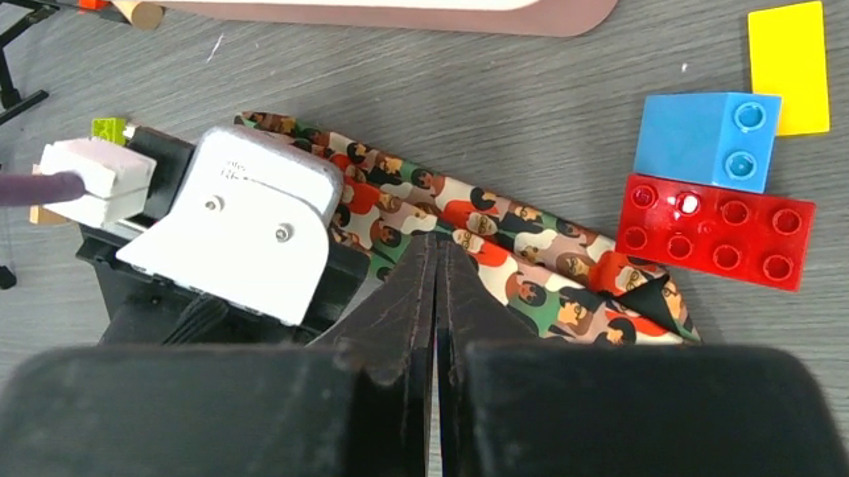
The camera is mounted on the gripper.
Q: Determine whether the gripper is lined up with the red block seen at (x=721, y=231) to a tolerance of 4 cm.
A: No.
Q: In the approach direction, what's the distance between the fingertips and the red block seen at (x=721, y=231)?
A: Roughly 3.7 cm.
